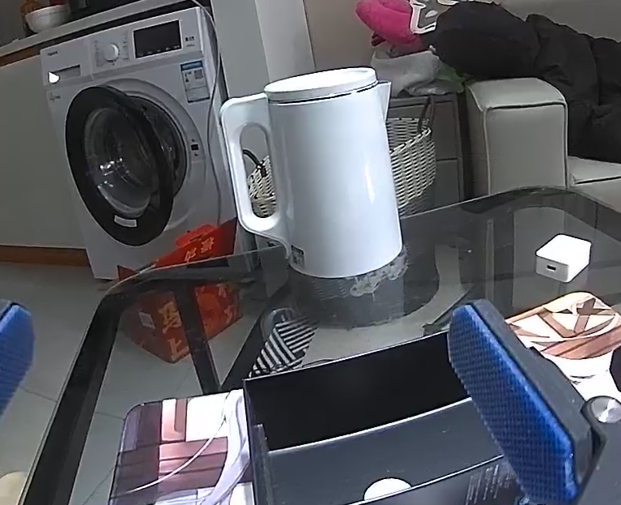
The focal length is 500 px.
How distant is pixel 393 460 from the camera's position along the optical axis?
1.037ft

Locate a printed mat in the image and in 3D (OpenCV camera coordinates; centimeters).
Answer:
(165, 495), at (-9.2, 17.2, 30.6)

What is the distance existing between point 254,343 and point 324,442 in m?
0.169

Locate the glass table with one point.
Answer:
(610, 244)

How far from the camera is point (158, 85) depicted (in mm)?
1265

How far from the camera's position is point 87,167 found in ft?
4.597

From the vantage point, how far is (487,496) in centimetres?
24.0

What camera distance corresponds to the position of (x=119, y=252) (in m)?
1.495

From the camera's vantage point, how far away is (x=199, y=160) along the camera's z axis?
1347 mm

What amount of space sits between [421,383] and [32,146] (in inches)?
67.86

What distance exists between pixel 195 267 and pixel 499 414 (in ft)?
1.955

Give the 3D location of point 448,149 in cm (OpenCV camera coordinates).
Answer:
(39.8, -27.8, 135.9)

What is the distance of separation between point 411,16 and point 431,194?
52.9 cm

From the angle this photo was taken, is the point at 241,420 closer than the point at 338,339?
Yes

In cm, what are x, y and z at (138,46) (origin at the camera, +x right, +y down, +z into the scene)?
(-47.1, -56.2, 123.1)

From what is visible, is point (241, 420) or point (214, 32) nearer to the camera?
point (241, 420)

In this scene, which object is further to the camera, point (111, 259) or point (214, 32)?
point (111, 259)

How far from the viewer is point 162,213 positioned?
1308 mm

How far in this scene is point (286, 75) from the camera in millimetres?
1378
